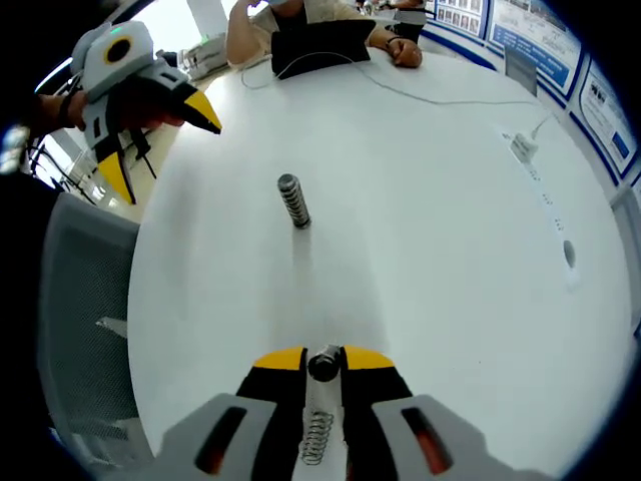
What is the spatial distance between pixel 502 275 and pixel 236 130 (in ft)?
1.247

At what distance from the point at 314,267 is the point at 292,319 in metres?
0.045

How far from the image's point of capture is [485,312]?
137mm

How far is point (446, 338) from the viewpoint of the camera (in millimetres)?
135

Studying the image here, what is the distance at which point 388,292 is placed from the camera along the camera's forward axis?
15.6 cm

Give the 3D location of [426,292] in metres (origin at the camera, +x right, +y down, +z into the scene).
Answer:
(0.081, 0.034, 0.152)

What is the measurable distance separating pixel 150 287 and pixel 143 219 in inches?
4.53

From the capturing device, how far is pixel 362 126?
0.761 feet

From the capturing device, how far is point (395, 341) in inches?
5.55

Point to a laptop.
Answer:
(322, 44)

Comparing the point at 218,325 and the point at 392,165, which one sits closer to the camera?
the point at 218,325

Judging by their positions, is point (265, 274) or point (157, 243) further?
point (157, 243)

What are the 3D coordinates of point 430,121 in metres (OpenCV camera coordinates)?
(0.148, -0.178, 0.229)

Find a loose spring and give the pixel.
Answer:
(316, 434)

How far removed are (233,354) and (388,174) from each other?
0.219 m

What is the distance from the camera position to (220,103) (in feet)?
1.059

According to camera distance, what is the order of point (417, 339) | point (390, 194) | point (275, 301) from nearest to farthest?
point (417, 339) < point (275, 301) < point (390, 194)

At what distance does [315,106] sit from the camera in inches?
10.30

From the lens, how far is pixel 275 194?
0.203 m
